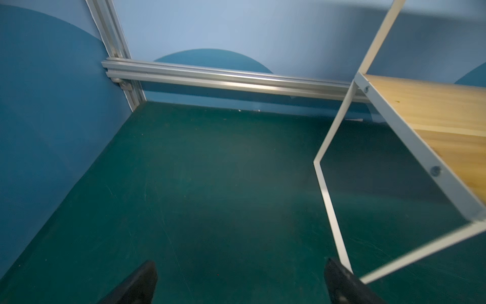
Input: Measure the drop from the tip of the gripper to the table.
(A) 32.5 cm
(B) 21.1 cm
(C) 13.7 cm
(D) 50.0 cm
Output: C
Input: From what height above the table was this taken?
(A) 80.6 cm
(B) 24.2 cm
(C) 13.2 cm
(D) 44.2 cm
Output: B
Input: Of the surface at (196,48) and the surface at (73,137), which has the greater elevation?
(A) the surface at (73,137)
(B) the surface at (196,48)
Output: B
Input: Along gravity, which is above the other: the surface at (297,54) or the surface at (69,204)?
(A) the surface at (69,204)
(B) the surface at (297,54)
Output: B
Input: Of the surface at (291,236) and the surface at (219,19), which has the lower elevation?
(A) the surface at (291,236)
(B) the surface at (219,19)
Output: A
